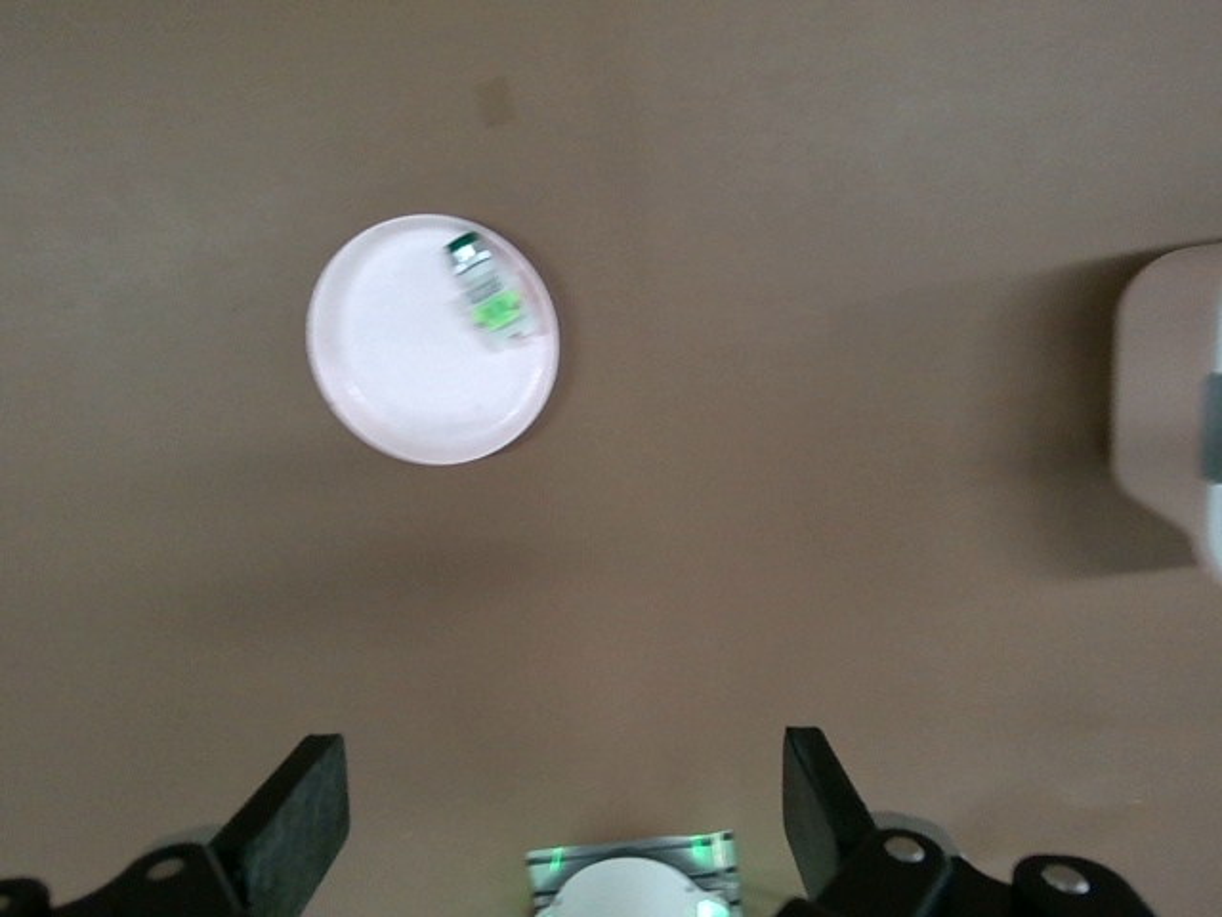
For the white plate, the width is 18.8 cm.
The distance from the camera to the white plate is 57.2 cm.
